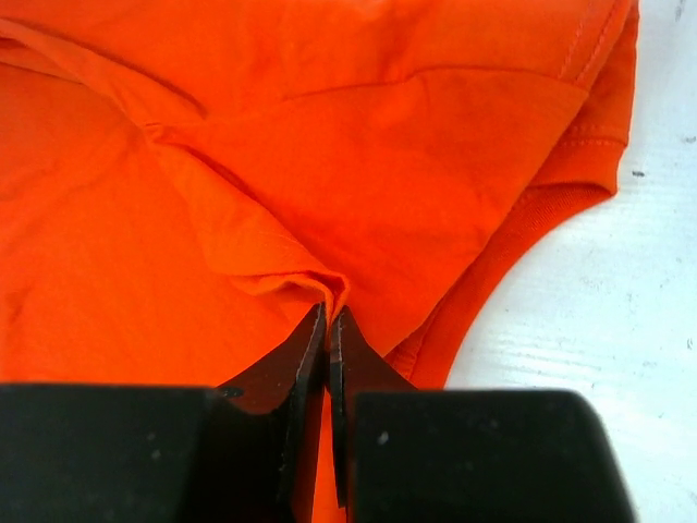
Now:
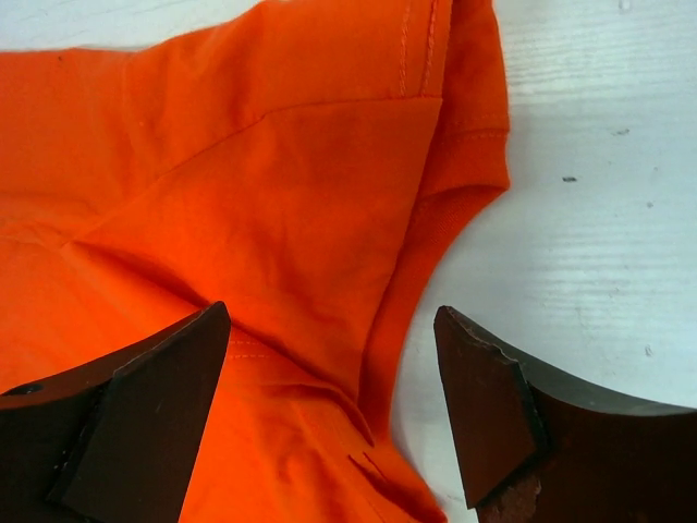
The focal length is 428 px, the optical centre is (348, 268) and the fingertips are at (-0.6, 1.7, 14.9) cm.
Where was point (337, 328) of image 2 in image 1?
[407, 288]
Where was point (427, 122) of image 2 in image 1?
[570, 110]
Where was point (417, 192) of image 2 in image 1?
[535, 175]
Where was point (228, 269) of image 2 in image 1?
[315, 207]
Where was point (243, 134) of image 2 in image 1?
[382, 88]
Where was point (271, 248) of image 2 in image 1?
[365, 201]
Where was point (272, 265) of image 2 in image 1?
[359, 217]
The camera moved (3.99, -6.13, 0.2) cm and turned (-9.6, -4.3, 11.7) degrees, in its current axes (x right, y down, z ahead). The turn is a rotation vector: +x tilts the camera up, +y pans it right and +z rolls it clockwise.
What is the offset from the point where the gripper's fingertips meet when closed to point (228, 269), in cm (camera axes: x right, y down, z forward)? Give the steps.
In image 1: (315, 207)
Lens distortion: small
With the camera's turn undone = (315, 207) rotated by (9.6, 4.3, -11.7) degrees = (327, 137)
Disparity in y = 137 - 269 = -132 px
Pixels from centre = 137 - 268 = -131 px
Depth = (focal length * move down - pixels from centre * move ahead) / disparity = (428 * (-6.13) - (-131) * 0.2) / (-132) = (-2623.64 - (-26.2)) / (-132) = -2597.44 / (-132) = 19.7 cm
Right of the camera = (x - centre x) * depth / focal length = (228 - 348) * 19.7 / 428 = -5.5 cm
Down from the camera = (y - centre y) * depth / focal length = (269 - 268) * 19.7 / 428 = 0.0 cm
Offset = (right, down, depth) - fingertips = (-5.5, 0.0, 19.7) - (-0.6, 1.7, 14.9) = (-4.9, -1.7, 4.8) cm
Between the fingers? no
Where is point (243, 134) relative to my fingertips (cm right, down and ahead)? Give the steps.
In image 1: (382, 88)
Lens distortion: small
With the camera's turn undone = (382, 88) rotated by (9.6, 4.3, -11.7) degrees = (370, -12)
Disparity in y = -12 - 134 = -146 px
Pixels from centre = -12 - 268 = -280 px
Depth = (focal length * move down - pixels from centre * move ahead) / disparity = (428 * (-6.13) - (-280) * 0.2) / (-146) = (-2623.64 - (-56)) / (-146) = -2567.64 / (-146) = 17.6 cm
Right of the camera = (x - centre x) * depth / focal length = (243 - 348) * 17.6 / 428 = -4.3 cm
Down from the camera = (y - centre y) * depth / focal length = (134 - 268) * 17.6 / 428 = -5.5 cm
Offset = (right, down, depth) - fingertips = (-4.3, -5.5, 17.6) - (-0.6, 1.7, 14.9) = (-3.7, -7.2, 2.7) cm
Between the fingers? no
